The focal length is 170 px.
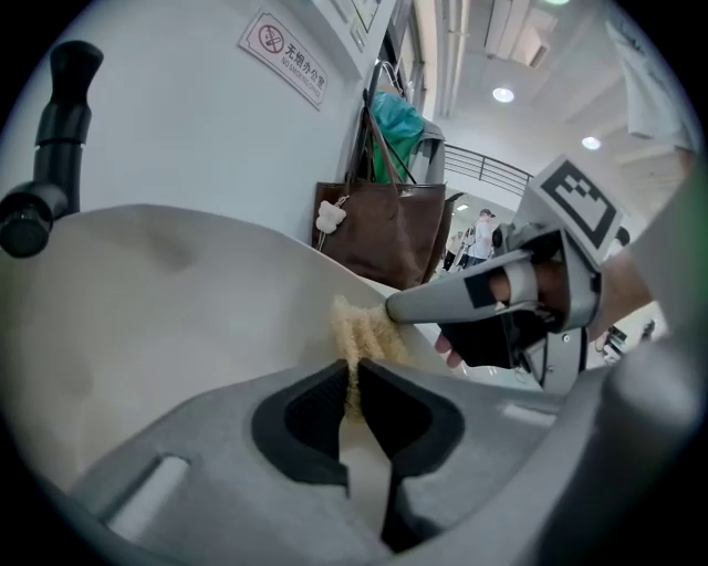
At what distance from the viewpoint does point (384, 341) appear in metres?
0.13

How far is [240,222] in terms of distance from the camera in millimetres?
127

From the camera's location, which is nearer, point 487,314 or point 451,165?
point 487,314

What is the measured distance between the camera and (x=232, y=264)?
12.9 cm

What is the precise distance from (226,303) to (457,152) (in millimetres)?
6041

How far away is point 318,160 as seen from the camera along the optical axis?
382 millimetres

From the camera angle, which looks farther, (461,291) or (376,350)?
(376,350)

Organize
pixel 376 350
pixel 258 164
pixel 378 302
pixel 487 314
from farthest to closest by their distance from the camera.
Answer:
pixel 258 164, pixel 378 302, pixel 376 350, pixel 487 314

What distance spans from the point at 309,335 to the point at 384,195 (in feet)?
1.20

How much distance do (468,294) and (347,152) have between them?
0.53m

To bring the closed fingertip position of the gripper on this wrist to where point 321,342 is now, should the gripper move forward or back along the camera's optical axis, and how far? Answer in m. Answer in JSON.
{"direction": "forward", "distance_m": 0.031}

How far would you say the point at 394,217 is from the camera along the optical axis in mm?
355

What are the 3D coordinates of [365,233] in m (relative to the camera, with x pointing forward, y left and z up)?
(0.393, -0.028, 0.115)

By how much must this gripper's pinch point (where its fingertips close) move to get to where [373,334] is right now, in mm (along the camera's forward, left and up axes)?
(15, -7, 12)

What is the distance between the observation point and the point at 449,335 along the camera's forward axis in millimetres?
138

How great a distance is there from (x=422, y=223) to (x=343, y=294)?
28.3 centimetres

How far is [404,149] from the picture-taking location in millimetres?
528

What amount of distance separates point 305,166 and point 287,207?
0.12 meters

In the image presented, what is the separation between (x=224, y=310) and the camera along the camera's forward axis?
0.413 ft

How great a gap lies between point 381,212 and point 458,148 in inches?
224.85

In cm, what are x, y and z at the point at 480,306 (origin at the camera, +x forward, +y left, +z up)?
(9.0, -8.0, -1.6)

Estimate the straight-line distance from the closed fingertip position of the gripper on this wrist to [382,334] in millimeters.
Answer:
26

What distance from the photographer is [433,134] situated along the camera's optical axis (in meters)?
0.49

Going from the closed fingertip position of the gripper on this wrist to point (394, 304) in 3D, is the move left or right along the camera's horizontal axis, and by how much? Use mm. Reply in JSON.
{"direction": "right", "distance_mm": 25}

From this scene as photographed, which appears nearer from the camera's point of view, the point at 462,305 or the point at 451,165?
the point at 462,305

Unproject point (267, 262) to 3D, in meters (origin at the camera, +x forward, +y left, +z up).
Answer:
(0.141, 0.078, 0.017)

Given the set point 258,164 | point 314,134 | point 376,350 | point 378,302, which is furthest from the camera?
point 314,134
